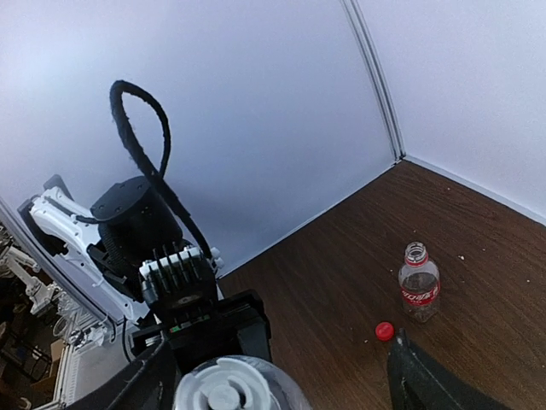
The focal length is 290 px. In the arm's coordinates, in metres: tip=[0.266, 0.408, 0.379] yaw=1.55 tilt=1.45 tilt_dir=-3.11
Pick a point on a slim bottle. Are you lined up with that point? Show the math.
Slim bottle: at (419, 286)
Going straight down, the gripper lands: below the picture
Gap right in the picture ≈ 0.098 m
Gap up in the picture ≈ 0.194 m
Picture right, in the arm's axes = (cos(yaw), sin(yaw)) = (cos(1.55), sin(1.55)) = (0.021, 1.000)
Picture up, in the arm's axes = (-sin(yaw), cos(yaw)) = (-1.000, 0.021)
Move = gap right * picture right + gap up * picture up = 0.098 * (0.021, 1.000) + 0.194 * (-1.000, 0.021) = (-0.192, 0.102) m
Goal = tip + move = (0.266, 0.408) + (-0.192, 0.102) = (0.074, 0.510) m
Distance to move = sqrt((-0.192)^2 + 0.102^2) = 0.217 m
Lined up (within 0.02 m)? 0.217 >= 0.02, so no
